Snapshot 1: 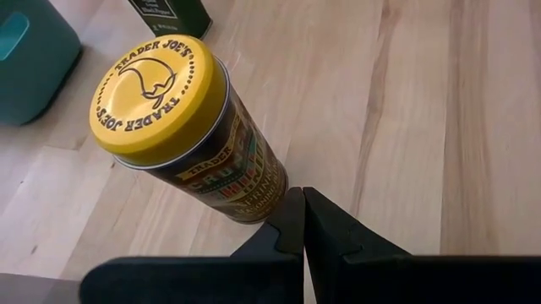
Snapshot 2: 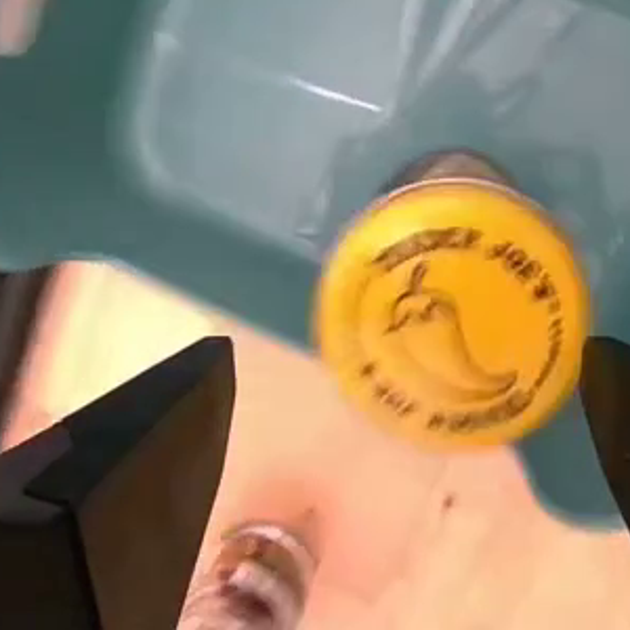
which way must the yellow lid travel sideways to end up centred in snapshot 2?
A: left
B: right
A
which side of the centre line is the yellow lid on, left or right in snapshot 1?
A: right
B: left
B
